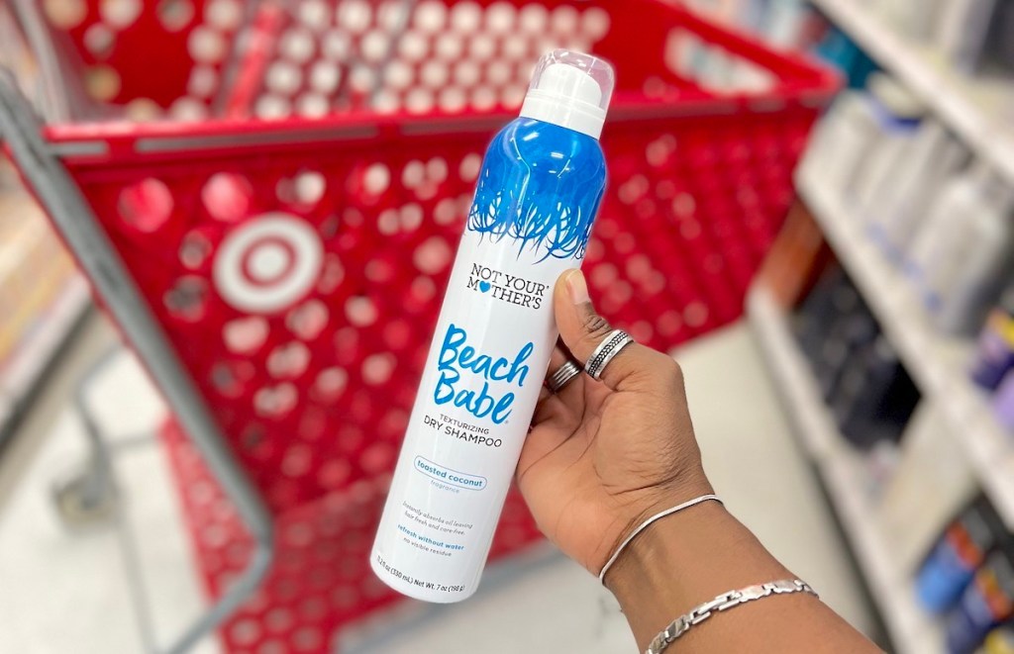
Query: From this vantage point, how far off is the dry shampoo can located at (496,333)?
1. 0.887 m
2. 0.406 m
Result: 2.
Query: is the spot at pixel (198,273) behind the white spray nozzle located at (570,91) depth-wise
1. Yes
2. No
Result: 1.
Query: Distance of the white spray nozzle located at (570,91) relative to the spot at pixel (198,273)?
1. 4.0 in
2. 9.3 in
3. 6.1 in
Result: 2.
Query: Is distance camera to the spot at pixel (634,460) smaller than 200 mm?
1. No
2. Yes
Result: 1.
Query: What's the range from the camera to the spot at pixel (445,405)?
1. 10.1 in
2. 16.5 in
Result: 2.
